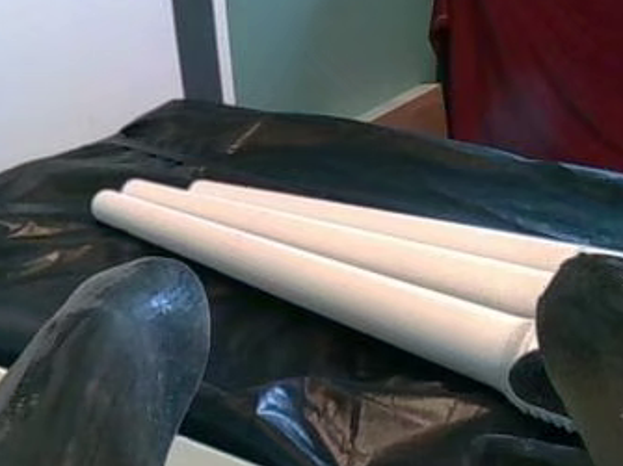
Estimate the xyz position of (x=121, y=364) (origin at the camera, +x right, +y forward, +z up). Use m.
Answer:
(-0.018, 0.073, -0.013)

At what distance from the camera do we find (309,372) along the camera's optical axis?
1.248 feet

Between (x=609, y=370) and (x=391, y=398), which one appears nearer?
(x=609, y=370)

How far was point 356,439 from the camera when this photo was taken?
330mm

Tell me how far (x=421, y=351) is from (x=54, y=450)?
13.38 inches

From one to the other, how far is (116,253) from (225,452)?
24.0 centimetres

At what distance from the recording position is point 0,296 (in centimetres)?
45.1

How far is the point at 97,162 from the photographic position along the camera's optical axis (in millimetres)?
689

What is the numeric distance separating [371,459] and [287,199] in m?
0.242

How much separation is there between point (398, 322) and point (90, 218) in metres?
0.284

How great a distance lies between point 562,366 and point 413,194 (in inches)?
20.56

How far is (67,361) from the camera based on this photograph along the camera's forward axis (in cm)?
6.9

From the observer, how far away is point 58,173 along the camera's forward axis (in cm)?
65.1

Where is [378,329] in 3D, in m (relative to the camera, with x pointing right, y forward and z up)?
(0.036, 0.403, -0.052)

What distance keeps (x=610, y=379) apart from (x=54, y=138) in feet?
2.116

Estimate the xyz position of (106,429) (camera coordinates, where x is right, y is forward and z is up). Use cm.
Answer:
(-1.8, 6.8, -1.8)

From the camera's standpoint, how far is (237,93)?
0.930 metres

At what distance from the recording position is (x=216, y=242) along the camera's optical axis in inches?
18.55

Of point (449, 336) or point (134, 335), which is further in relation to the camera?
point (449, 336)

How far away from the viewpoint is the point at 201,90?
81.9 cm
